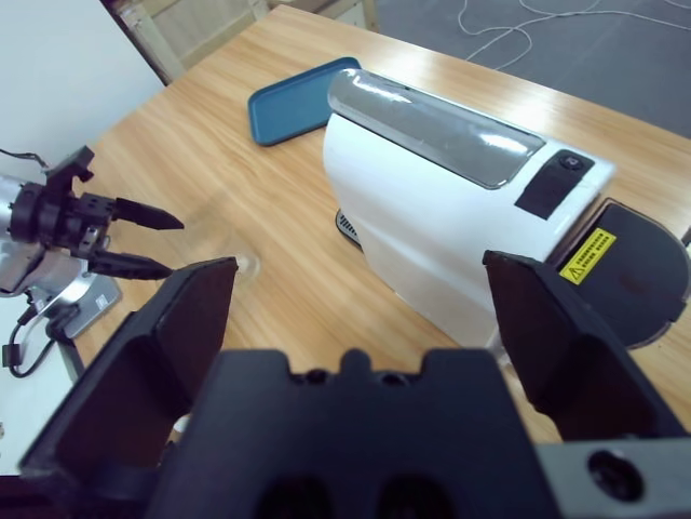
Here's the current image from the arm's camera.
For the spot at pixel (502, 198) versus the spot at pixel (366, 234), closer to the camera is the spot at pixel (502, 198).
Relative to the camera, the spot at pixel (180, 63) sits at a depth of 95.4 centimeters.
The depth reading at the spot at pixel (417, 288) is 32.5 centimeters.
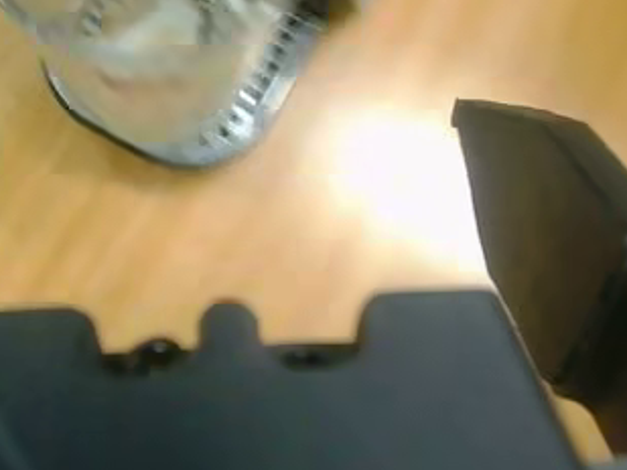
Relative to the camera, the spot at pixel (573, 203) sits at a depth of 8.9 centimeters.
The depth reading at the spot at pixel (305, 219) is 22.8 centimeters.
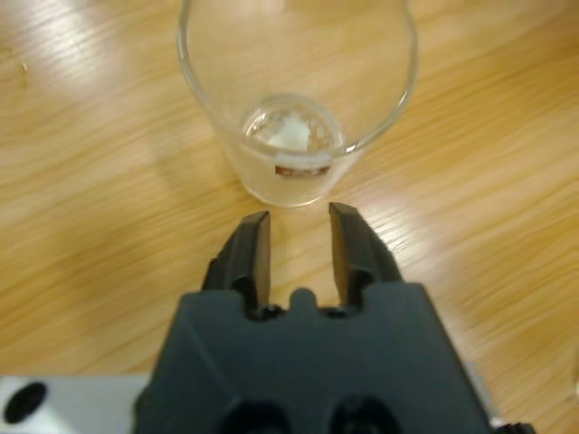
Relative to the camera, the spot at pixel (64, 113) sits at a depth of 15.2 centimeters.
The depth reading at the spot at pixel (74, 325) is 14.2 centimeters.
